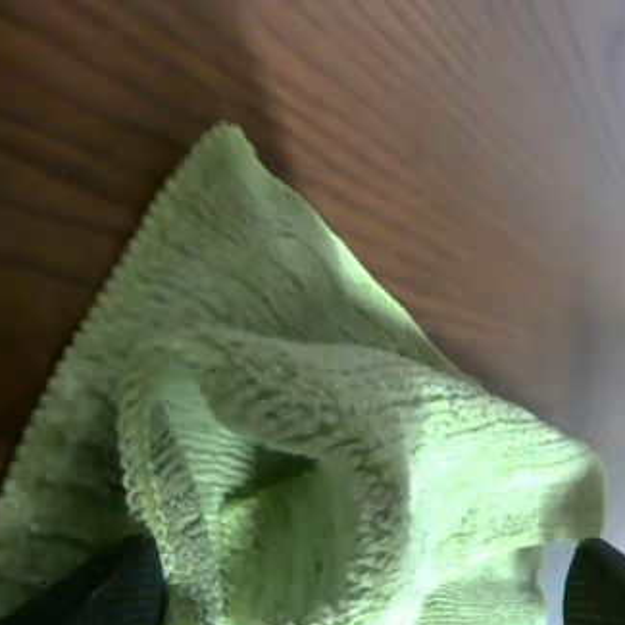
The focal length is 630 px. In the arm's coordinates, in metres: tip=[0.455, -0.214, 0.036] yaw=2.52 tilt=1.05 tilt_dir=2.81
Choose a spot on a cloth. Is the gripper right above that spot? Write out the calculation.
Cloth: pixel (262, 429)
Going straight down, the gripper lands at: (223, 524)
Gap right in the image ~ 0.002 m
Gap up in the image ~ 0.018 m
Image right, in the arm's axes = (cos(yaw), sin(yaw)) = (cos(2.52), sin(2.52)) = (-0.813, 0.582)
Image up, in the arm's axes = (-sin(yaw), cos(yaw)) = (-0.582, -0.813)
Move = gap right * image right + gap up * image up = 0.002 * (-0.813, 0.582) + 0.018 * (-0.582, -0.813) = (-0.012, -0.013) m
Goal = tip + move = (0.455, -0.214) + (-0.012, -0.013) = (0.443, -0.227) m
Length of the move = sqrt((-0.012)**2 + (-0.013)**2) = 0.018 m
Lined up (within 0.02 m)? 0.018 < 0.02, so yes
